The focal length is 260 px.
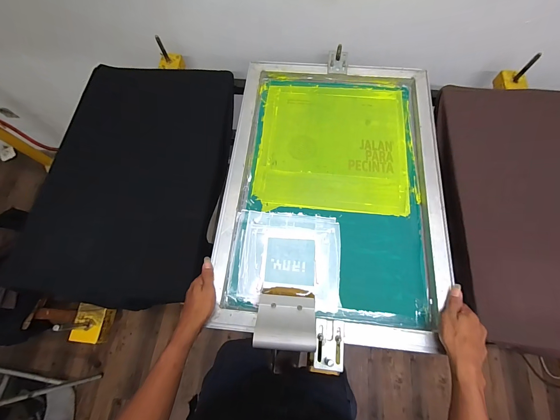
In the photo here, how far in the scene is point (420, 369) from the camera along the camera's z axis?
1.20 metres

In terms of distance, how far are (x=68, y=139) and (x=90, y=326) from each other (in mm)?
505

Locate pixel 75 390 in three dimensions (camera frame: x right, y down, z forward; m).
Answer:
(-0.901, 0.794, 1.154)

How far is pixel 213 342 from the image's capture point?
123.2 centimetres

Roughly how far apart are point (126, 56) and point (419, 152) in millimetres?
1033

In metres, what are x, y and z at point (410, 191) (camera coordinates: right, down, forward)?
(0.293, -0.042, 0.587)

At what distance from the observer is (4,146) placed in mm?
1688

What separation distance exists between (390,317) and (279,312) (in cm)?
21.7

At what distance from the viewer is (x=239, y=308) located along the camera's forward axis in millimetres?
503

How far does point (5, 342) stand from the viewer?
0.84 metres

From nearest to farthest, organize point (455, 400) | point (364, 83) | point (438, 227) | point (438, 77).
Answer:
point (455, 400) → point (438, 227) → point (364, 83) → point (438, 77)

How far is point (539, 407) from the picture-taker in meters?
1.13

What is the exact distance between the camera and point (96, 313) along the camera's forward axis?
535 millimetres

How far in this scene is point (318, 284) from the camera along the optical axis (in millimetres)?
519

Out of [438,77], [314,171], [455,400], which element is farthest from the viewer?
[438,77]

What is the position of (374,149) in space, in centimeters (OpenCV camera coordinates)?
(22.7, -14.6, 63.0)

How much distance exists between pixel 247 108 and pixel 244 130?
0.07m

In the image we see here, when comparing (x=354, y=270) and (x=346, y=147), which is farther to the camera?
(x=346, y=147)

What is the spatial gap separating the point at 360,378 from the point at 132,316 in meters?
1.12

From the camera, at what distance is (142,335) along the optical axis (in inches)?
51.58

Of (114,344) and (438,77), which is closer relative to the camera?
(438,77)

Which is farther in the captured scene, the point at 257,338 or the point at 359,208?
the point at 359,208

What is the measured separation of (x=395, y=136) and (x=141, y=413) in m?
0.71
